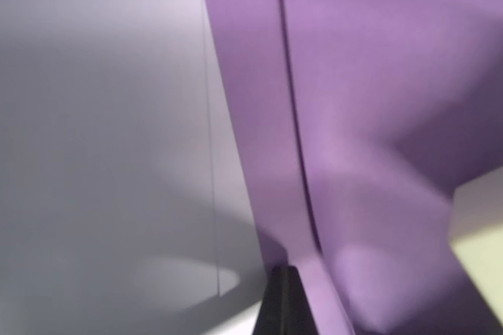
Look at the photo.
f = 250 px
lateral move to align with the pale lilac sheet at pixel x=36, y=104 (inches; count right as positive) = -2.4
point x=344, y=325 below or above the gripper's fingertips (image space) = below
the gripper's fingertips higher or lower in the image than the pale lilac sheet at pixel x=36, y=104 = lower
